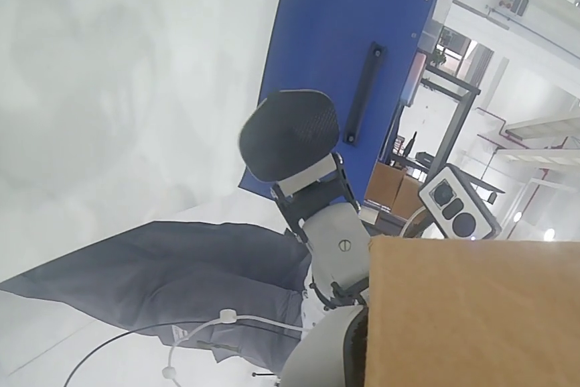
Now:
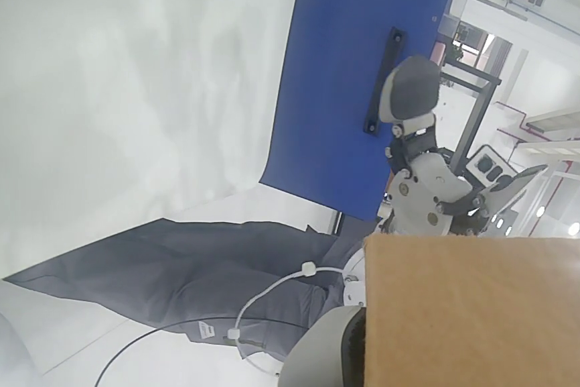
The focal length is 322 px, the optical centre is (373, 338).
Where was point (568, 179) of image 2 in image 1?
[544, 186]
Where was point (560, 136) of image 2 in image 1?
[537, 144]
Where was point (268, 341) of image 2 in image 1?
[243, 345]
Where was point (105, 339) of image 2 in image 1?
[73, 340]
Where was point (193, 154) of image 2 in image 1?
[171, 163]
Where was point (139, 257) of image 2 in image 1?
[112, 256]
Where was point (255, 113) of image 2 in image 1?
[234, 120]
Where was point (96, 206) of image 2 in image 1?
[71, 217]
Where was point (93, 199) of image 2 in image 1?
[68, 211]
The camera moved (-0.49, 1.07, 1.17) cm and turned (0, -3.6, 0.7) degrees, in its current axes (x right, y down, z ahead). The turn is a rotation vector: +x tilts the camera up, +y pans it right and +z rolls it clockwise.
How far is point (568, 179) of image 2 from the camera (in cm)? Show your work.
Match in image 1: (544, 186)
Lens distortion: too large to triangulate
Estimated depth ≈ 669.1 cm
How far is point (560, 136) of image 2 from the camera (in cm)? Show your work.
Match in image 1: (537, 144)
Lens distortion: too large to triangulate
Estimated depth ≈ 642.0 cm
